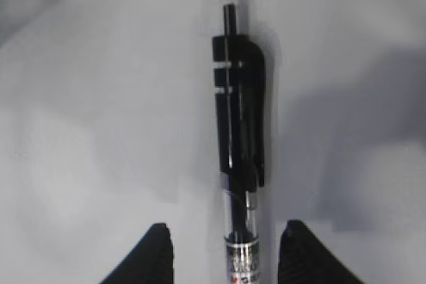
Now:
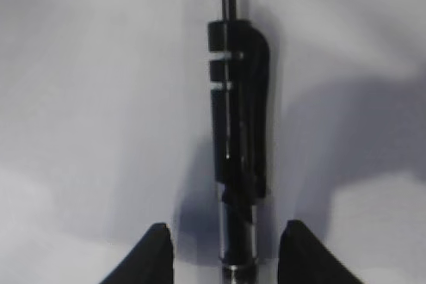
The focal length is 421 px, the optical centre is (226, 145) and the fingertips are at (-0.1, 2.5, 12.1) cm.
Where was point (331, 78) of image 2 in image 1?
[323, 83]
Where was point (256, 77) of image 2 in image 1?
[254, 82]
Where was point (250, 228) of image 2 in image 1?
[251, 213]
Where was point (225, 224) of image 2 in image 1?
[229, 209]
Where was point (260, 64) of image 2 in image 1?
[256, 72]
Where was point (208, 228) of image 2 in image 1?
[217, 209]
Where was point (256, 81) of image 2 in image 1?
[253, 86]
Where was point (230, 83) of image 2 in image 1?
[230, 87]
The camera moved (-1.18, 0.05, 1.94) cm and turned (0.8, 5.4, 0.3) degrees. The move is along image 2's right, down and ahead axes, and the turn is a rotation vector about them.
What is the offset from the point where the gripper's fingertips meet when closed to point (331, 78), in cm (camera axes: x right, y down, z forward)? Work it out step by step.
In image 1: (323, 83)
Lens distortion: small
Corrected for the turn = (323, 83) rotated by (-0.8, -5.4, -0.3) degrees = (282, 90)
Disparity in x = 282 − 331 = -49 px
Pixels from centre = 282 − 226 = 56 px
Depth = (focal length × move right − pixels from centre × move ahead) / disparity = (421 × (-1.18) − 56 × 1.94) / (-49) = (-496.78 − 108.64) / (-49) = -605.42 / (-49) = 12.4 cm
Right of the camera = (x − centre x) × depth / focal length = (331 − 226) × 12.4 / 421 = 3.1 cm
Down from the camera = (y − centre y) × depth / focal length = (78 − 145) × 12.4 / 421 = -2.0 cm
Offset = (right, down, depth) − fingertips = (3.1, -2.0, 12.4) − (-0.1, 2.5, 12.1) = (3.2, -4.5, 0.3) cm
Would the fingertips close on that exact spot? no
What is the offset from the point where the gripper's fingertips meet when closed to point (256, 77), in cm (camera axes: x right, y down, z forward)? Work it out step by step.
In image 1: (254, 82)
Lens distortion: small
Corrected for the turn = (254, 82) rotated by (-0.8, -5.4, -0.3) degrees = (214, 88)
Disparity in x = 214 − 256 = -42 px
Pixels from centre = 214 − 226 = -12 px
Depth = (focal length × move right − pixels from centre × move ahead) / disparity = (421 × (-1.18) − (-12) × 1.94) / (-42) = (-496.78 − (-23.28)) / (-42) = -473.5 / (-42) = 11.3 cm
Right of the camera = (x − centre x) × depth / focal length = (256 − 226) × 11.3 / 421 = 0.8 cm
Down from the camera = (y − centre y) × depth / focal length = (77 − 145) × 11.3 / 421 = -1.8 cm
Offset = (right, down, depth) − fingertips = (0.8, -1.8, 11.3) − (-0.1, 2.5, 12.1) = (0.9, -4.3, -0.8) cm
Would the fingertips close on that exact spot? no
